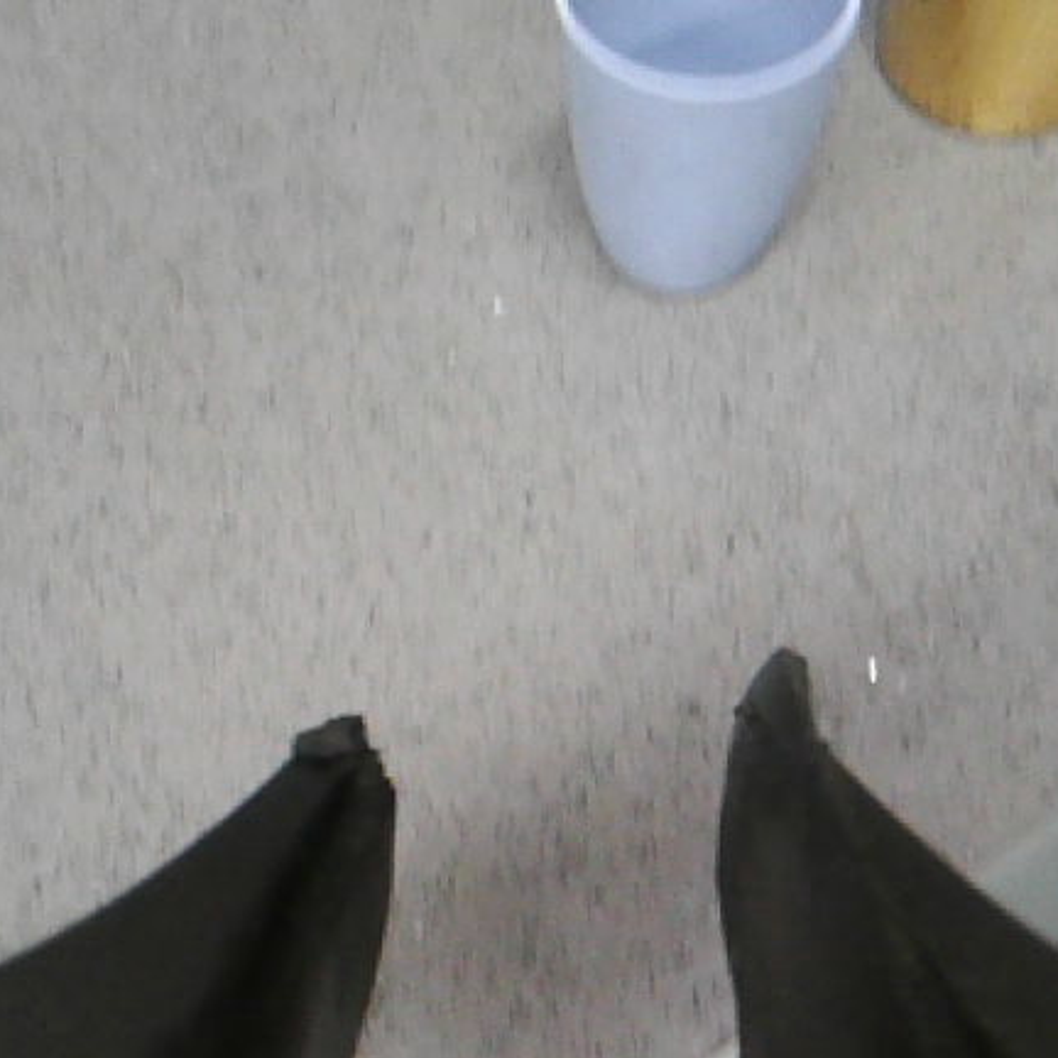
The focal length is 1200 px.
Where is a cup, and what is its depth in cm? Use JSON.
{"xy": [699, 99], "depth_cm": 29.3}
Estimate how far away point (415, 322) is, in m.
0.390
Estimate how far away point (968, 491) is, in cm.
36.0
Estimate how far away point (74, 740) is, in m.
0.334
